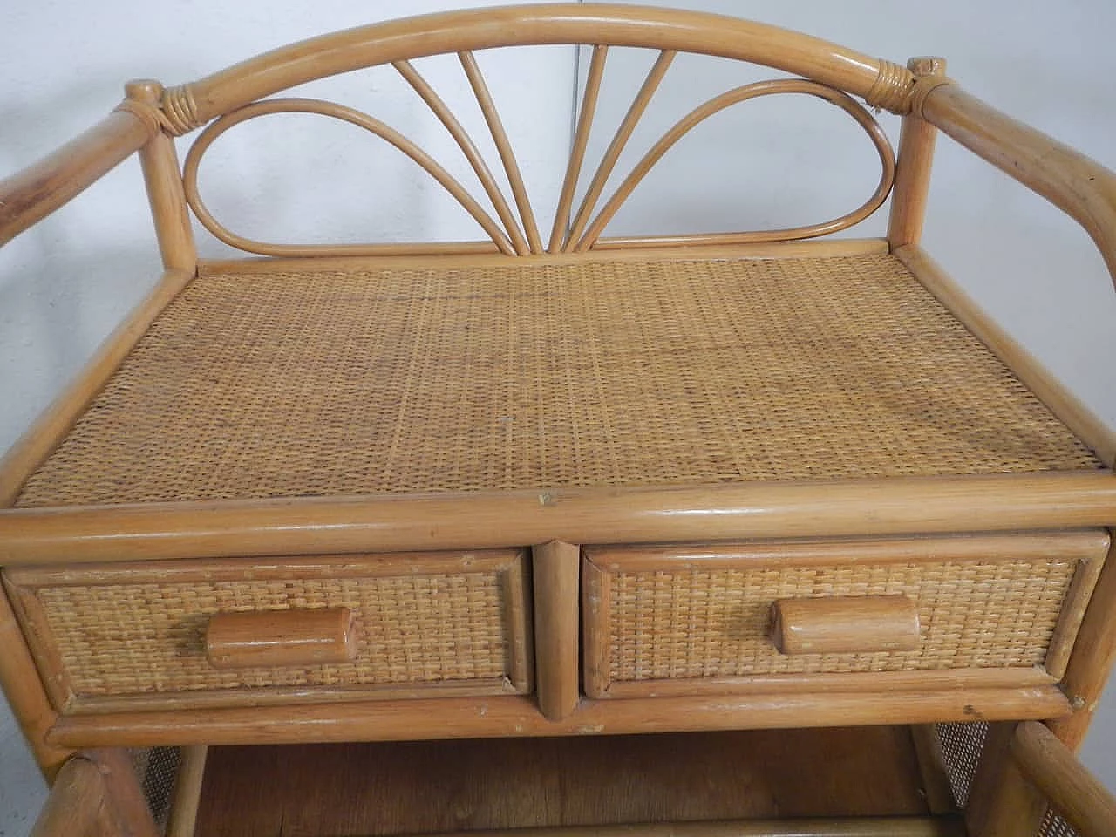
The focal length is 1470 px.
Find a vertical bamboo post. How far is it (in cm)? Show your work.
Pixel: (164, 187)
Edges: (142, 79), (182, 269)
Size in the image = √((182 − 142)² + (269 − 79)²) = 194 px
Actual size ≈ 14.7 cm
Distance = focal length × actual size / size in the image = 1470 × 14.7 / 194 = 111.4 cm
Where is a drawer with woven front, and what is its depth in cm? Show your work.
Pixel: (836, 612)
Edges: (586, 625), (1086, 598)
Size in the image = √((1086 − 586)² + (625 − 598)²) = 501 px
Actual size ≈ 30.4 cm
Distance = focal length × actual size / size in the image = 1470 × 30.4 / 501 = 89.2 cm
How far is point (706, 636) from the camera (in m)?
0.91
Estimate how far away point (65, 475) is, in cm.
89.6
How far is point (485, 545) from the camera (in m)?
0.86
